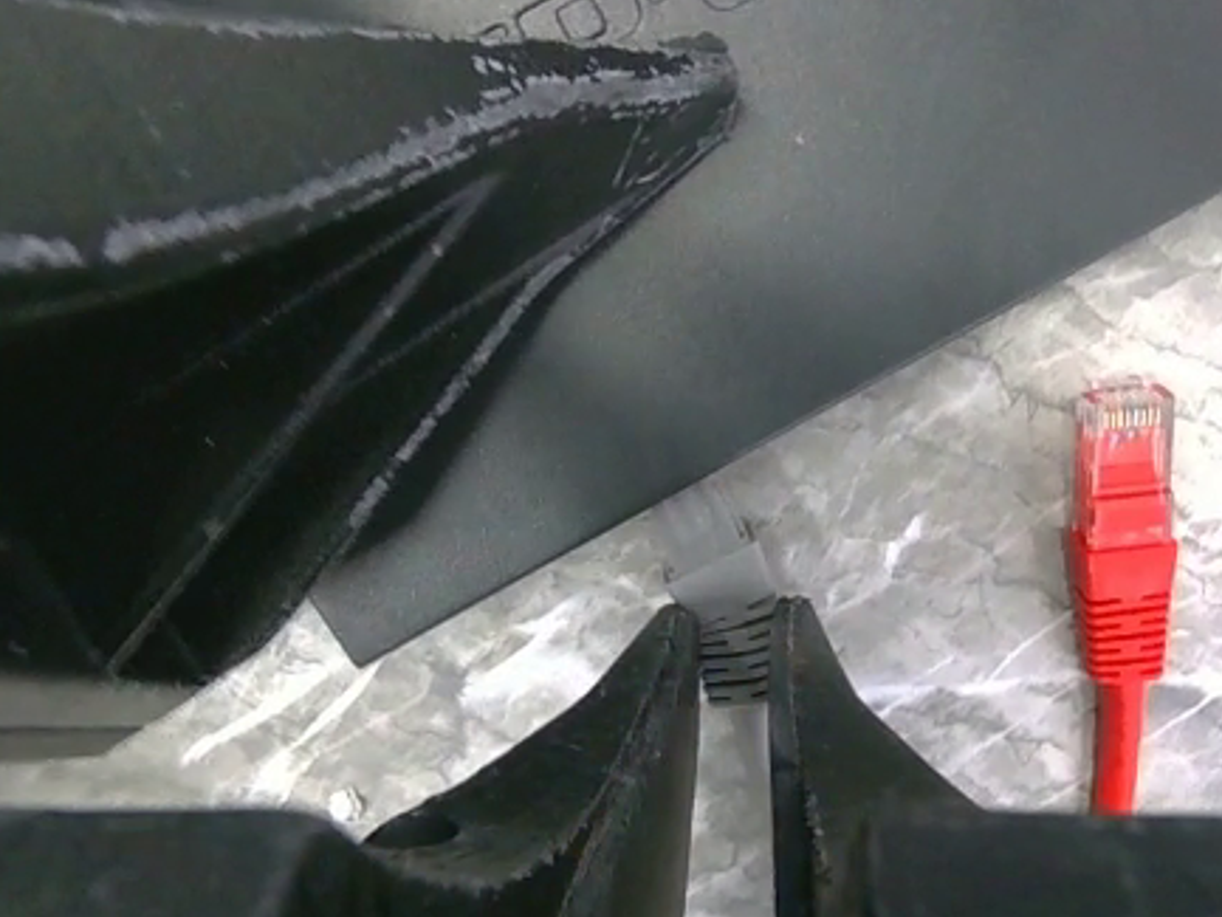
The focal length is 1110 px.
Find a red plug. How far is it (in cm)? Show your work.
Pixel: (1121, 537)
Edge pixels: (1073, 598), (1169, 598)
Size in the image = 1169 - 1073 = 96 px
Physical size ≈ 1.3 cm
Depth = focal length · physical size / size in the image = 1110 · 1.3 / 96 = 15.0 cm
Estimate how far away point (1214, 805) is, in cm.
17.5
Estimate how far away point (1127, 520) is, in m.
0.150
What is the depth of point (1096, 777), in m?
0.169
